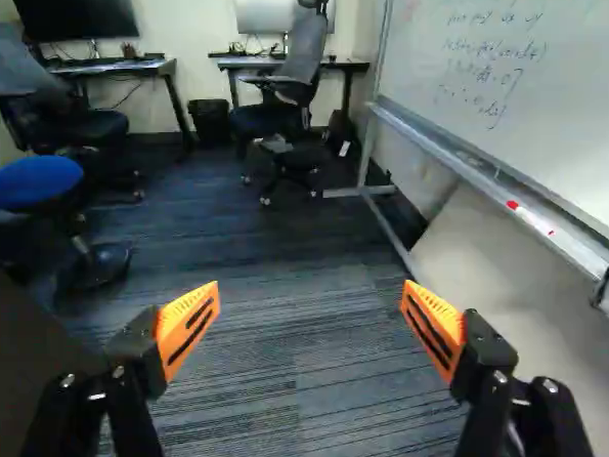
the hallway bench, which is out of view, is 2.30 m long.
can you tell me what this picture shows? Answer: it shows an office with desks, rolling chairs, a stool and a whiteboard on a striped dark carpet, with two orange gripper fingers in the foreground.
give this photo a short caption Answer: robot gripper in an office
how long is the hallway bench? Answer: the hallway bench is 2.30 m long.
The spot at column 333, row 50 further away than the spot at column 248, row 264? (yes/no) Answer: Yes
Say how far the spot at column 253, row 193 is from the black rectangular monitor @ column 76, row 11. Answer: Around 6.3 feet, point to point.
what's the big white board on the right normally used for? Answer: writing and drawing with markers
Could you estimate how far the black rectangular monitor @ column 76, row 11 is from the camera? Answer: Estimated at 5.9 feet.
